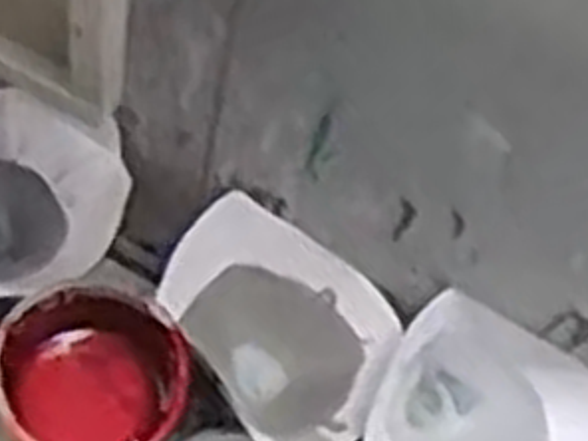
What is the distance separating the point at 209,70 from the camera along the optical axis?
2.232 feet

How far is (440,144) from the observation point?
0.65 metres

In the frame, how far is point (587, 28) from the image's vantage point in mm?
548

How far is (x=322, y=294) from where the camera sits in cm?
77.4

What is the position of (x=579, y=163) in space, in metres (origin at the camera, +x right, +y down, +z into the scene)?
(0.108, -0.022, 0.614)

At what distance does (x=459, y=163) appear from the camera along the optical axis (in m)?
0.66

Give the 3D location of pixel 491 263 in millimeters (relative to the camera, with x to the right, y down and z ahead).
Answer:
(86, 19, 697)

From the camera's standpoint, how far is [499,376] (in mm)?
781

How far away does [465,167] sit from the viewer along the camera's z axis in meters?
0.66

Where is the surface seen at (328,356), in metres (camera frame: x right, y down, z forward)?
(0.017, 0.068, 0.783)

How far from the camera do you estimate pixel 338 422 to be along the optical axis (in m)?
0.74

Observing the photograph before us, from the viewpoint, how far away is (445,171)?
2.177 feet
